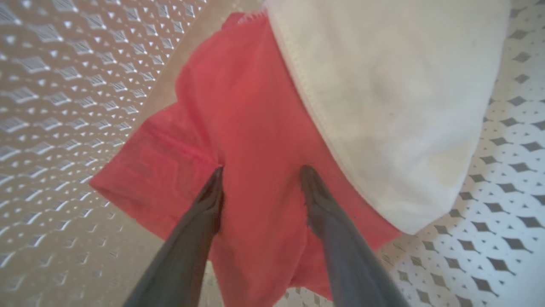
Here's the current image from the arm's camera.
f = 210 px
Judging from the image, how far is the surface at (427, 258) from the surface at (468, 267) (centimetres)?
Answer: 2.2
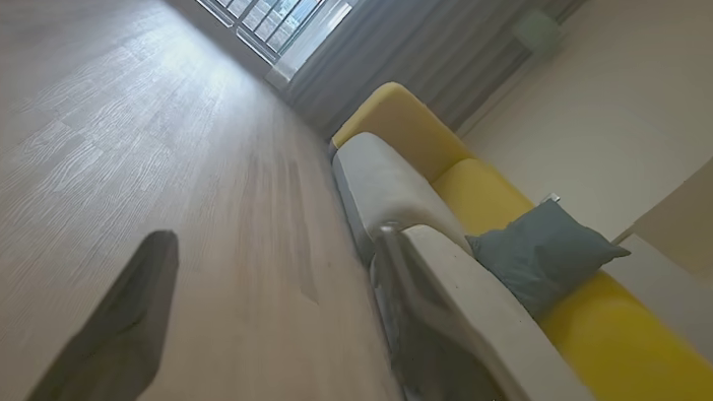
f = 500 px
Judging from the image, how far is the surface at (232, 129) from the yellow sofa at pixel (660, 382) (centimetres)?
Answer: 178.3
